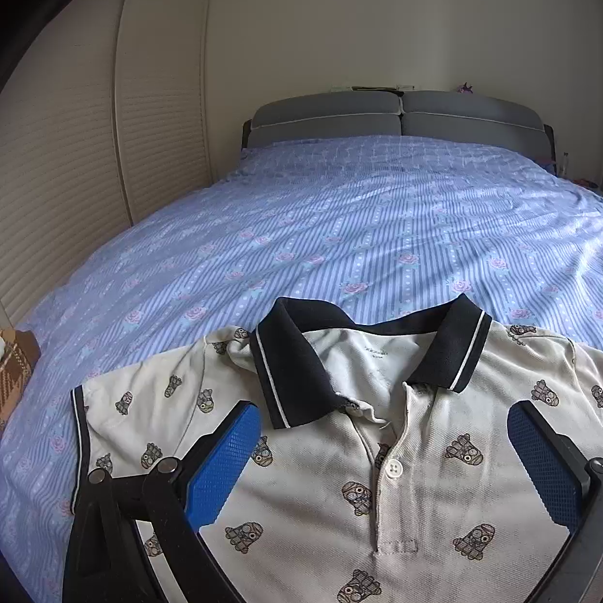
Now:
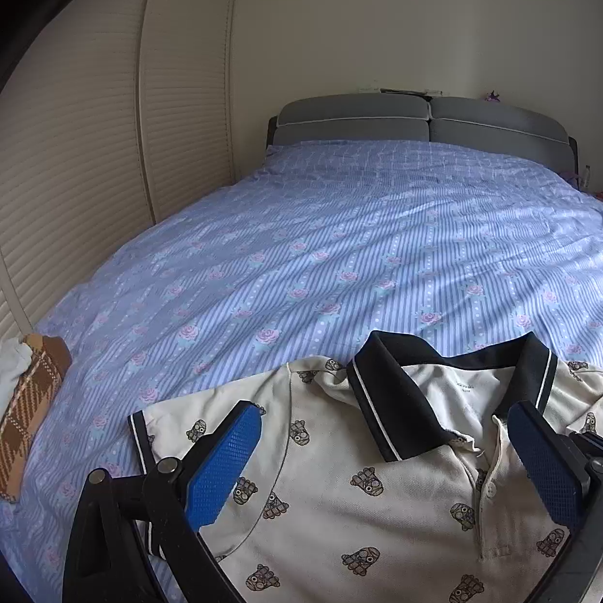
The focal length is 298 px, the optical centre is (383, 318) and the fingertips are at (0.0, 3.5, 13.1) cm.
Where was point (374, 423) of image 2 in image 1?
[268, 389]
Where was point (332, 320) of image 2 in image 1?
[255, 295]
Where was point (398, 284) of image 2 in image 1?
[328, 258]
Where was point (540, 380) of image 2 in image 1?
[466, 344]
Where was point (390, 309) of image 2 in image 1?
[313, 281]
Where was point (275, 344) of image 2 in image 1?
[200, 320]
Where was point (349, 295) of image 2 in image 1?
[277, 271]
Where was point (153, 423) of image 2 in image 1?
[89, 395]
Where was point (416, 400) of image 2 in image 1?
[308, 363]
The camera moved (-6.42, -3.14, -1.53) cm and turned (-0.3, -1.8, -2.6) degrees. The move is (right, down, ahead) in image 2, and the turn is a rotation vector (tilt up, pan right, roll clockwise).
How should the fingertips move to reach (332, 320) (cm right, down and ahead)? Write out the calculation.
In image 1: (255, 295)
Lens distortion: too large to triangulate
Depth by eye ≈ 28.7 cm
Right of the camera = (x - centre x) * depth / focal length = (332 - 383) * 28.7 / 298 = -4.9 cm
Down from the camera = (y - centre y) * depth / focal length = (320 - 318) * 28.7 / 298 = 0.2 cm
From the fingertips = (right, down, depth) - fingertips = (-4.9, 0.2, 28.7) - (0.0, 3.5, 13.1) = (-4.9, -3.3, 15.6) cm
Between the fingers? no
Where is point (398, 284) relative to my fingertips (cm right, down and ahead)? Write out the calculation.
In image 1: (328, 258)
Lens distortion: small
Corrected for the turn = (328, 258) rotated by (0.3, 1.8, 2.6) degrees = (340, 254)
Disparity in x = 340 - 398 = -58 px
Pixels from centre = 340 - 383 = -43 px
Depth = (focal length * move right - pixels from centre * move ahead) / disparity = (298 * (-6.42) - (-43) * (-1.53)) / (-58) = (-1913.16 - 65.79) / (-58) = -1978.95 / (-58) = 34.1 cm
Right of the camera = (x - centre x) * depth / focal length = (398 - 383) * 34.1 / 298 = 1.7 cm
Down from the camera = (y - centre y) * depth / focal length = (284 - 318) * 34.1 / 298 = -3.9 cm
From the fingertips = (right, down, depth) - fingertips = (1.7, -3.9, 34.1) - (0.0, 3.5, 13.1) = (1.7, -7.4, 21.0) cm
Between the fingers? no
